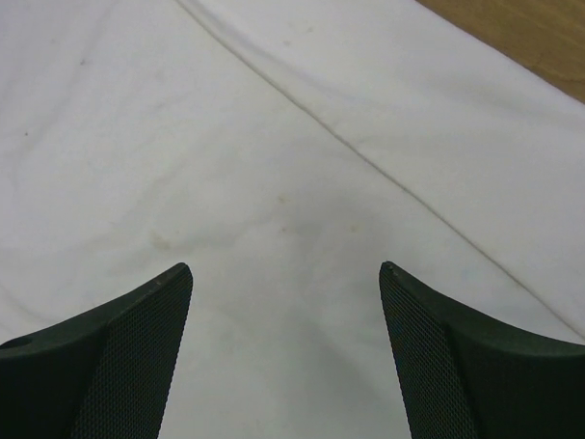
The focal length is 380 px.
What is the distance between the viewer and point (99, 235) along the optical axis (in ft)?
0.929

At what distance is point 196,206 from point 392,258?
137 mm

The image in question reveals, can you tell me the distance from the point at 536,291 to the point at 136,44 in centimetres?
32.0

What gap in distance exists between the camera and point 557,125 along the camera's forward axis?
0.694 feet

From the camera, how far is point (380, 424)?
8.83 inches

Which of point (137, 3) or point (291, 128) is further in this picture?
point (137, 3)

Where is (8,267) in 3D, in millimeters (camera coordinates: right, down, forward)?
(-227, 38, 302)

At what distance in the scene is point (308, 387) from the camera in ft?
0.776

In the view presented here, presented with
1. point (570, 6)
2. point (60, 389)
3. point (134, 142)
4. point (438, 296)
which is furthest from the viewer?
point (134, 142)

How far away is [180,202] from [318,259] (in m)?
0.106

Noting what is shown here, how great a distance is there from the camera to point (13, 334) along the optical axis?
0.296 meters

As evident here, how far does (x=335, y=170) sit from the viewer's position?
0.242 meters

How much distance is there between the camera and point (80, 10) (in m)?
0.305

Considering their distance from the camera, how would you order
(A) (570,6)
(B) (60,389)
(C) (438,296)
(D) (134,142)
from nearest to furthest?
(B) (60,389)
(C) (438,296)
(A) (570,6)
(D) (134,142)

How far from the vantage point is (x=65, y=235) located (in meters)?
0.291

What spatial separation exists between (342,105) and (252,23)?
0.091m

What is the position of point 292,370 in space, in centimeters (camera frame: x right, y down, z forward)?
(0.0, 9.6, 24.0)

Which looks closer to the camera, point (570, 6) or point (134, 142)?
point (570, 6)

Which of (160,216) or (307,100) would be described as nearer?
(307,100)

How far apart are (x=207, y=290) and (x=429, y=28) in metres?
0.222

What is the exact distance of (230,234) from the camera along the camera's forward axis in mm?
257

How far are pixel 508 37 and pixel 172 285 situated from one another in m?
0.234

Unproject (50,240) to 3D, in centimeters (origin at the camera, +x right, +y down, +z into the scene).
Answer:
(-18.8, 1.6, 29.5)
